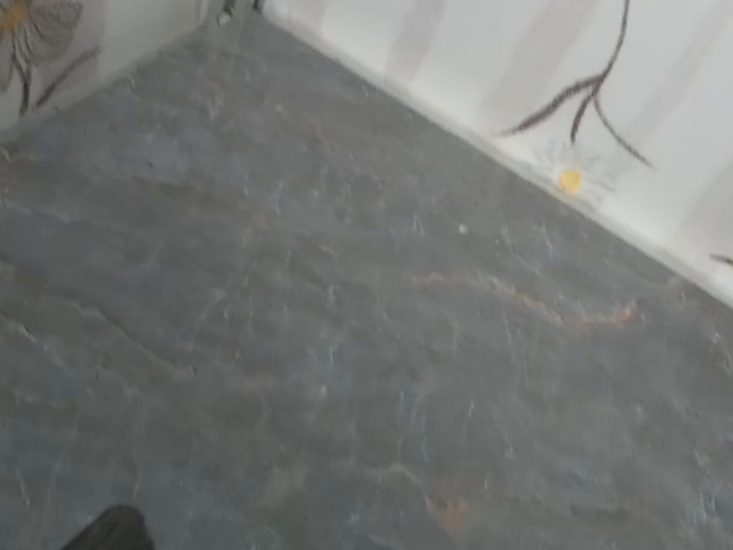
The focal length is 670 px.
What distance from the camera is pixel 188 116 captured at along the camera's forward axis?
438 millimetres

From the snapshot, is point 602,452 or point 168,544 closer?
point 168,544

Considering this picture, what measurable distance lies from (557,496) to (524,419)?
4.1 centimetres

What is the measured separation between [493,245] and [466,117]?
0.497ft

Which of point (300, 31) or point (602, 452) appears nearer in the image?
point (602, 452)

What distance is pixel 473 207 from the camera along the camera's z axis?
0.478 metres

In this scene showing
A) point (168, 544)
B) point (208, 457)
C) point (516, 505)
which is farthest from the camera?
point (516, 505)

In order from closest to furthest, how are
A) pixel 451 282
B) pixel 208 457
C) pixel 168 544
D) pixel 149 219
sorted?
1. pixel 168 544
2. pixel 208 457
3. pixel 149 219
4. pixel 451 282

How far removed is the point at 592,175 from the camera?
1.800ft

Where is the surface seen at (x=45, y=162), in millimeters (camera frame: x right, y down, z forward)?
(-161, -58, 380)

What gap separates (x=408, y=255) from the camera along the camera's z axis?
1.396 ft

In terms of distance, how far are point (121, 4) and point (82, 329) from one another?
0.240 m

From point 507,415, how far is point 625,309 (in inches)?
5.82

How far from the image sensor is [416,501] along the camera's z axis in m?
0.330

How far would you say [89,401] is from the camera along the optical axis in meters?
0.313

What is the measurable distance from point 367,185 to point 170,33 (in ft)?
0.699

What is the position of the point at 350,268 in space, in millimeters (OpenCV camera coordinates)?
(-5, -6, 404)

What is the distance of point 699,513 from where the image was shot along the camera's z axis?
1.231 feet

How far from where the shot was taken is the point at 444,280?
42.2 centimetres

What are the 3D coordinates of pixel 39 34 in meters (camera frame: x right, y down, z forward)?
(-0.187, -0.135, 0.420)

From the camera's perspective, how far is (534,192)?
51.6 cm

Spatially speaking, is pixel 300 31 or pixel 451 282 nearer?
pixel 451 282

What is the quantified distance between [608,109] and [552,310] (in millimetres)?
178
